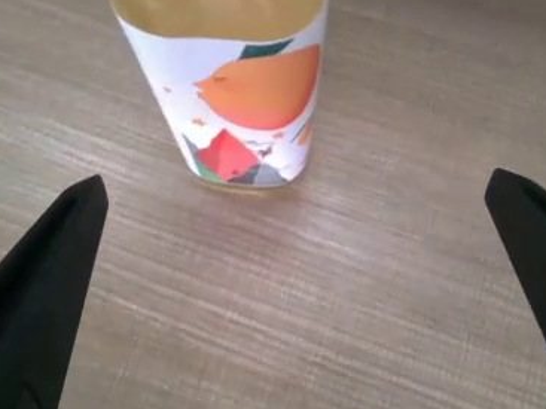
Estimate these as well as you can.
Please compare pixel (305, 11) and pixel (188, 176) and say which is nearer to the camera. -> pixel (305, 11)
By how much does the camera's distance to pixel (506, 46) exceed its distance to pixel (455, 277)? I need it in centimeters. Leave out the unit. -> 4.0
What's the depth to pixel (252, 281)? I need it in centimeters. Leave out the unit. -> 22.4
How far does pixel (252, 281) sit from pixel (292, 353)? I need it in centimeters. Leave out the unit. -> 3.6
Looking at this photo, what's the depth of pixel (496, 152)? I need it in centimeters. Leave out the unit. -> 24.3
